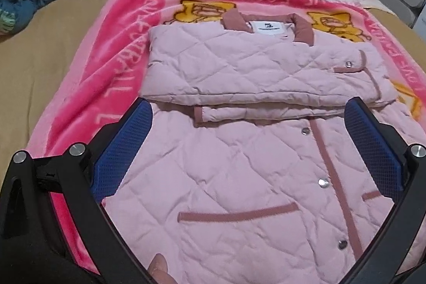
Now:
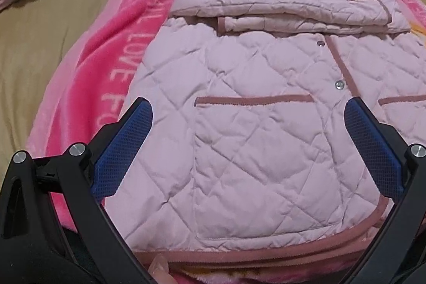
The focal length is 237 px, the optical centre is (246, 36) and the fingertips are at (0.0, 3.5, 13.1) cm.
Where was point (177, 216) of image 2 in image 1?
out of view
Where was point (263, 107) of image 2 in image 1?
[248, 223]
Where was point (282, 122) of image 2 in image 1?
[267, 238]
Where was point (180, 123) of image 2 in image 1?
[166, 238]
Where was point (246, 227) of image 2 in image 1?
out of view
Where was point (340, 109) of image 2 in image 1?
[324, 213]
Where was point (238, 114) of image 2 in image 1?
[223, 234]
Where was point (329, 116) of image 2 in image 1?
[313, 222]
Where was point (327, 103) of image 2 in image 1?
[312, 209]
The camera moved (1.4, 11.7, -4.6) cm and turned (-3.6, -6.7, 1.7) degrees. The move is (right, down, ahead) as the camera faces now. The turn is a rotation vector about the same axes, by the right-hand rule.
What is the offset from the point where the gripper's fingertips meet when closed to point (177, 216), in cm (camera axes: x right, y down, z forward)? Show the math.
Same point in image 1: out of view, so can't triangulate
Estimated depth ≈ 16.6 cm
Right of the camera ≈ -6.4 cm
Down from the camera ≈ 16.8 cm
From the fingertips = (right, down, depth) − fingertips = (-6.4, 16.8, 16.6) − (0.0, 3.5, 13.1) = (-6.4, 13.3, 3.5) cm
Is that point where the fingertips would close? no
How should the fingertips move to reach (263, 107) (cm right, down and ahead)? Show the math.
Same point in image 1: (248, 223)
Lens distortion: too large to triangulate
Estimated depth ≈ 26.2 cm
Right of the camera ≈ 1.9 cm
Down from the camera ≈ 8.2 cm
From the fingertips = (right, down, depth) − fingertips = (1.9, 8.2, 26.2) − (0.0, 3.5, 13.1) = (1.9, 4.7, 13.1) cm
Is that point where the fingertips would close? no
